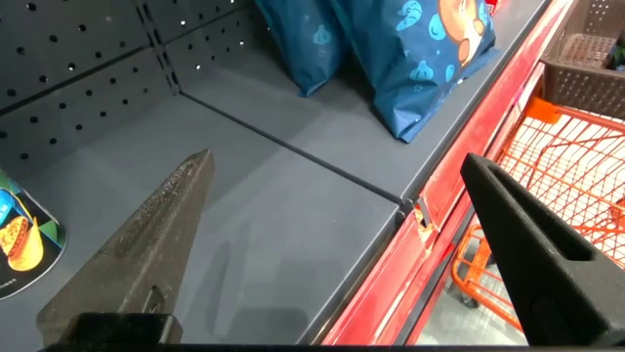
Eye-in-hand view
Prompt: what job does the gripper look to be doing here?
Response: stocking or picking items at a store shelf

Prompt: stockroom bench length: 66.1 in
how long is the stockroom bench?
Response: 66.1 in

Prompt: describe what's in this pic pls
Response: A two-fingered gripper is over a grey store shelf with a red front edge, with blue bags at the back, a round dark item with a food picture at the left, and an orange shopping cart on the right.

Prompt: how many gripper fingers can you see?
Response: two

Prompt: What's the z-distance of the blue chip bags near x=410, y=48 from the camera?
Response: Roughly 30.1 cm from the viewpoint.

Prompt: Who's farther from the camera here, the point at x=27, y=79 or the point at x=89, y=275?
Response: the point at x=27, y=79

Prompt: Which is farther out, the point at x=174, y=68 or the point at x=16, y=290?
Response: The farther one is the point at x=174, y=68.

